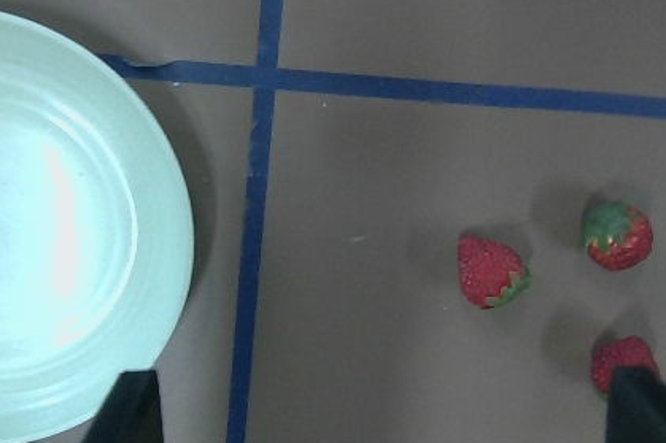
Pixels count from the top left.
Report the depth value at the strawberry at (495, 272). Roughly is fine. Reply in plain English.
It's about 0.34m away.
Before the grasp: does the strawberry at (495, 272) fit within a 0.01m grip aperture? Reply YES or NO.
NO
